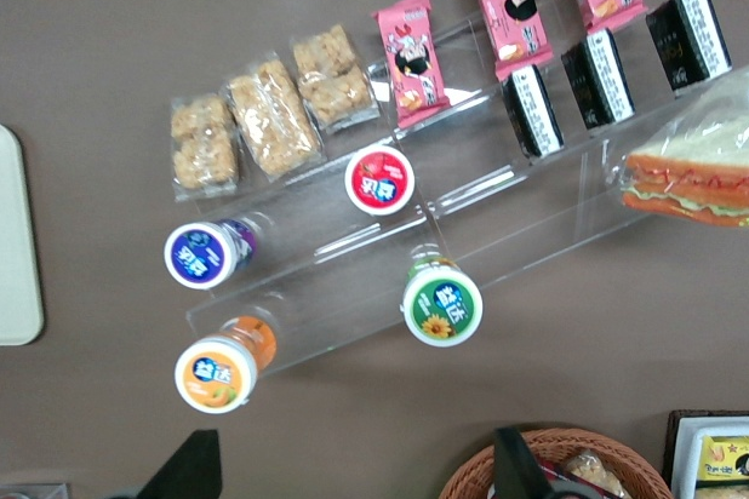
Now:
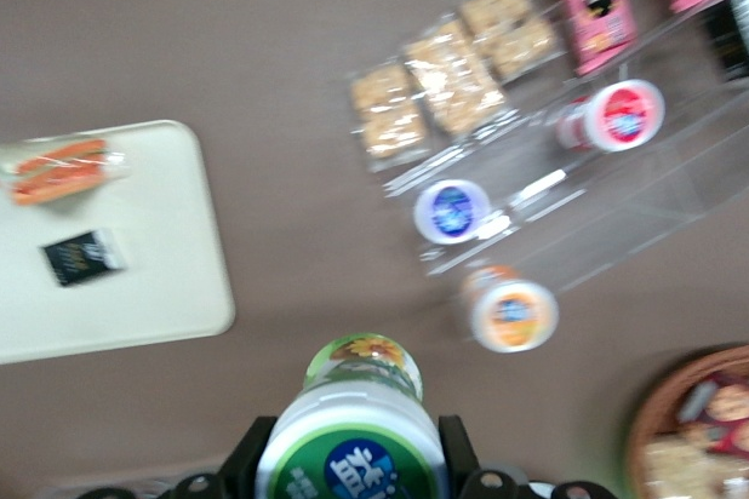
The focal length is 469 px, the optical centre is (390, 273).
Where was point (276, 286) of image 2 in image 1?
[90, 303]
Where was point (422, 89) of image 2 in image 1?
[239, 124]
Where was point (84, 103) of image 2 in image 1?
out of view
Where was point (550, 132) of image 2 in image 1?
hidden
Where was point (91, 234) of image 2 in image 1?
out of view
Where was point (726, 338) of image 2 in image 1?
[549, 417]
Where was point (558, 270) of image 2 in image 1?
[378, 325]
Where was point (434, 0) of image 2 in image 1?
[271, 37]
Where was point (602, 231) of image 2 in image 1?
hidden
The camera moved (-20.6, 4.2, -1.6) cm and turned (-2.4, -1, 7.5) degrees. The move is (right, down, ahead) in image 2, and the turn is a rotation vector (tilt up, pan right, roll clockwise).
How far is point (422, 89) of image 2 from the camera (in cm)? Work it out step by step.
Same point in image 1: (239, 124)
Lens distortion: small
With the camera's turn undone = (239, 124) rotated by (2.4, 1, -7.5) degrees = (226, 124)
Parallax in x = 226 - 422 = -196 px
Pixels from centre = 226 - 390 = -164 px
Depth = (focal length · move right - pixels from centre · move ahead) / parallax = (469 · (-20.6) - (-164) · (-1.6)) / (-196) = (-9661.4 - 262.4) / (-196) = -9923.8 / (-196) = 50.6 cm
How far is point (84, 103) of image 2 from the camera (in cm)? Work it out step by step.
Same point in image 1: out of view, so can't triangulate
Estimated depth ≈ 54.3 cm
